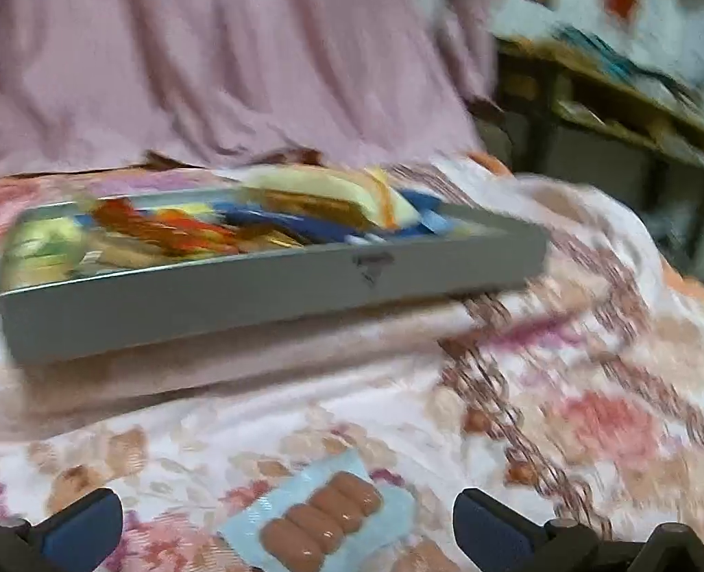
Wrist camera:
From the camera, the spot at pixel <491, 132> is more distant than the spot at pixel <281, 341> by 86.1 centimeters.
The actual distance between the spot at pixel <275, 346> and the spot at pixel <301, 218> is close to 14.9 centimeters.
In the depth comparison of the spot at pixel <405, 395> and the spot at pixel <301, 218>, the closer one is the spot at pixel <405, 395>.
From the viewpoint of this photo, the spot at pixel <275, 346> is 28.3 centimeters away.
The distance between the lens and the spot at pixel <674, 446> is 31.5 centimeters.
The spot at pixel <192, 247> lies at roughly 30.3 centimeters from the camera.
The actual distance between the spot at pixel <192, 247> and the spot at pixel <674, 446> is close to 36.6 centimeters.
